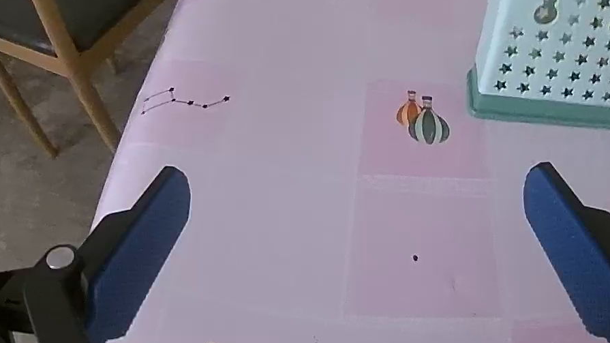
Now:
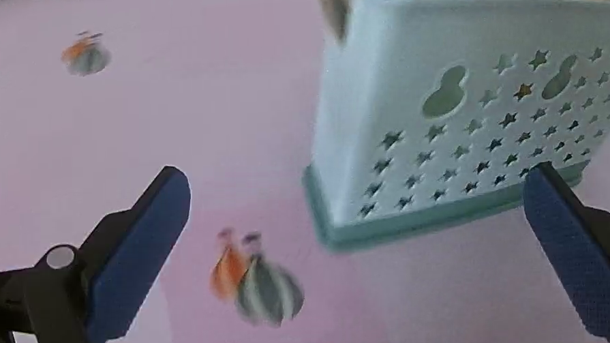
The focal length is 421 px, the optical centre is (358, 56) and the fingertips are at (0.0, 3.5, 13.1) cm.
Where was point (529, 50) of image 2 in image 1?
out of view
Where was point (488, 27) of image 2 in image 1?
out of view
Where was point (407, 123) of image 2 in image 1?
[525, 24]
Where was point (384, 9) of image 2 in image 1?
out of view
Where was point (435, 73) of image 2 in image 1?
out of view
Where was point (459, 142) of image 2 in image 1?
[557, 48]
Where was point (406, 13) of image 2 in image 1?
out of view
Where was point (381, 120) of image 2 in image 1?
[509, 19]
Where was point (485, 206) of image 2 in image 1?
[577, 117]
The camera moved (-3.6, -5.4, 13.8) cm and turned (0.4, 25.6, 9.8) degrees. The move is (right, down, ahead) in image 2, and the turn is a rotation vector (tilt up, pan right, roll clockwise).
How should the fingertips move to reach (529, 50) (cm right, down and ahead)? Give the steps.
Match in image 1: out of view, so can't triangulate
Depth ≈ 15.6 cm
Right of the camera ≈ 6.7 cm
Down from the camera ≈ -0.2 cm
Offset = (right, down, depth) - fingertips = (6.7, -0.2, 15.6) - (0.0, 3.5, 13.1) = (6.7, -3.7, 2.5) cm
Between the fingers? no
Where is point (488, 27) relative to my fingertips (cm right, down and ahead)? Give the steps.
Match in image 1: out of view, so can't triangulate
Depth ≈ 14.1 cm
Right of the camera = (x - centre x) · depth / focal length = (488 - 358) · 14.1 / 421 = 4.4 cm
Down from the camera = (y - centre y) · depth / focal length = (27 - 56) · 14.1 / 421 = -1.0 cm
Offset = (right, down, depth) - fingertips = (4.4, -1.0, 14.1) - (0.0, 3.5, 13.1) = (4.4, -4.5, 1.0) cm
Between the fingers? no
